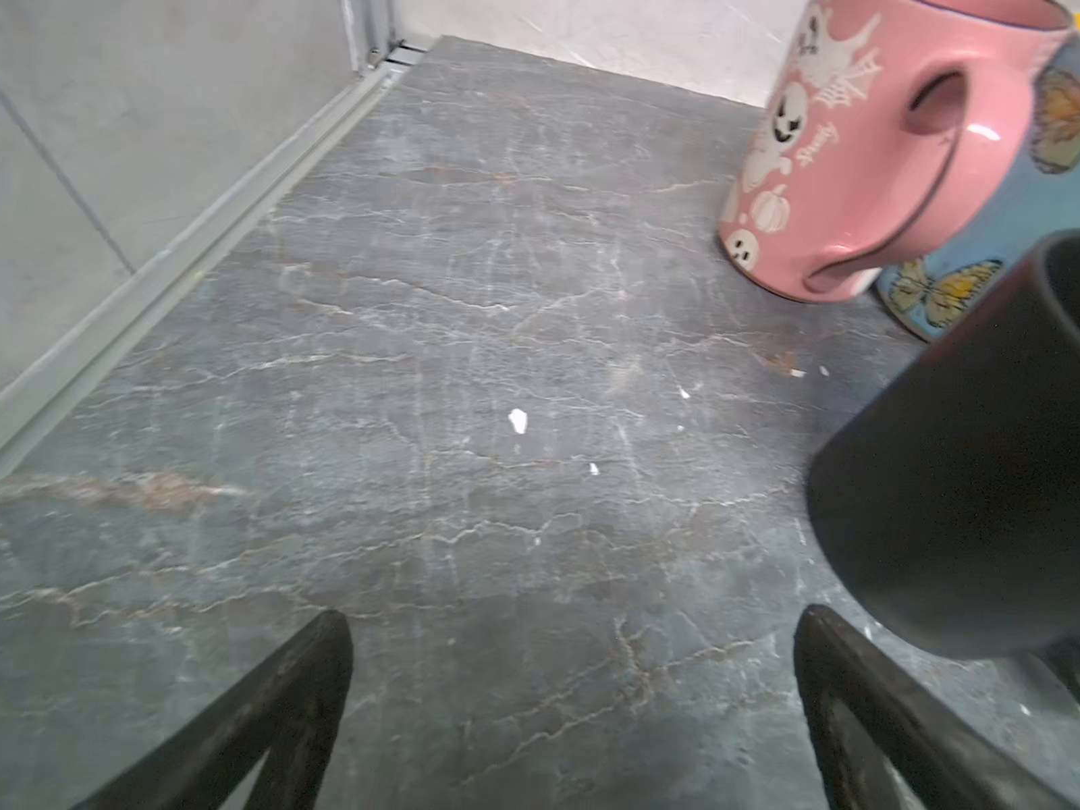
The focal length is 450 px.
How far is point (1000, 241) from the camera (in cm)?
18.8
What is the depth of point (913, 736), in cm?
6.5
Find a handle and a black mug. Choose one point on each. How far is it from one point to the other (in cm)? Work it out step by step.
Handle: at (990, 130), depth: about 12.9 cm
Black mug: at (1017, 493), depth: about 10.2 cm
Gap across the image: about 9.3 cm
Depth gap = 12.9 - 10.2 = 2.7 cm
Straight-line distance = sqrt(gap across the image^2 + depth gap^2) = sqrt(9.3^2 + 2.7^2) = 9.7 cm
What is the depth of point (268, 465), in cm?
15.3
